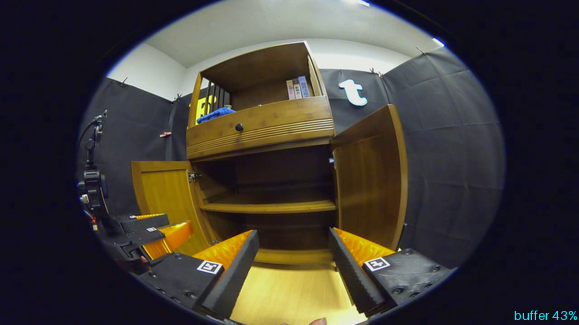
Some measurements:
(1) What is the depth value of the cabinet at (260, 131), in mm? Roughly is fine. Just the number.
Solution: 434
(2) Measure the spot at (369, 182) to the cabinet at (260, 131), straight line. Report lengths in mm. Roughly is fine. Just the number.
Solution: 356
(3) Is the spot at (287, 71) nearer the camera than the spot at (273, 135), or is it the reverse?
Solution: spot at (273, 135)
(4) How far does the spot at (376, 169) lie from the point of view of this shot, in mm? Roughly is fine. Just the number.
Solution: 172
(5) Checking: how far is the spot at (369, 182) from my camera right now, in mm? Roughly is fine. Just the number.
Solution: 198
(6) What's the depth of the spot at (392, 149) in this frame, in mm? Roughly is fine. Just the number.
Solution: 128
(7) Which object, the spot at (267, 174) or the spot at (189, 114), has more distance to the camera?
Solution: spot at (267, 174)
